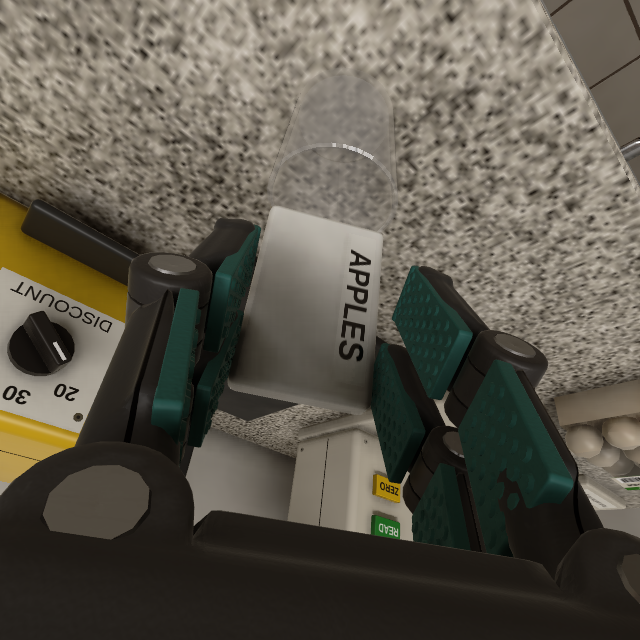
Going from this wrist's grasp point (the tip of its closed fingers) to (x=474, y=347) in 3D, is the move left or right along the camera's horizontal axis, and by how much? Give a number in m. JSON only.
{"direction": "right", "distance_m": 0.035}

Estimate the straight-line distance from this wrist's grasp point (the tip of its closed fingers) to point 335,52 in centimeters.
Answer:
16.1

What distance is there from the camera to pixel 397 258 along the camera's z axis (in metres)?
0.326

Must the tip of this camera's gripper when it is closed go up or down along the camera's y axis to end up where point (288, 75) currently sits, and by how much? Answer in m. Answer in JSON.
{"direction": "up", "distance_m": 0.135}

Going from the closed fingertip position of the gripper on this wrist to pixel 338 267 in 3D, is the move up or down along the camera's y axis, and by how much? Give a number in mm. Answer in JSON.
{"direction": "up", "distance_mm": 26}

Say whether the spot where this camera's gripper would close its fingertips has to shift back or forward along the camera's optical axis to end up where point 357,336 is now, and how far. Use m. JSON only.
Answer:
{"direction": "forward", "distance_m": 0.024}

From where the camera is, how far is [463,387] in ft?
0.317

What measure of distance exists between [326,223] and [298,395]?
0.247 feet

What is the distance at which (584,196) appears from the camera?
0.262 meters

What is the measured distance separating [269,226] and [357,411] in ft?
0.263

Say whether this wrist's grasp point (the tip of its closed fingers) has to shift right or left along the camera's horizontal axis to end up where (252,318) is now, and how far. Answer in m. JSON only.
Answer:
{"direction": "left", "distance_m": 0.023}

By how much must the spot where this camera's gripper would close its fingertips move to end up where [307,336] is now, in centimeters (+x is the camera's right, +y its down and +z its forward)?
(-0.4, 0.0, 2.0)

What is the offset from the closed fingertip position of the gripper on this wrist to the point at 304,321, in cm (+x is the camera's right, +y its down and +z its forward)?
(-0.5, -0.5, 2.3)

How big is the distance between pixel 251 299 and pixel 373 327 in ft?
0.152

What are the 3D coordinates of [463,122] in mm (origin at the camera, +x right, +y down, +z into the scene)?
(79, -109, 232)

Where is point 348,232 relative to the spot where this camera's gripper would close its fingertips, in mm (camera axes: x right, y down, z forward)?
(12, -42, 47)

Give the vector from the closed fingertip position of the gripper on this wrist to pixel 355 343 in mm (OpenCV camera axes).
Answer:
(13, 3, 23)

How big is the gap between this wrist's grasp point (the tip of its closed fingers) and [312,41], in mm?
163

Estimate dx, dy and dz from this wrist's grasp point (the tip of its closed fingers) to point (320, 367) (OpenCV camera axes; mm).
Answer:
(0, 11, 16)

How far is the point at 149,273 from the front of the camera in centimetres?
7.8
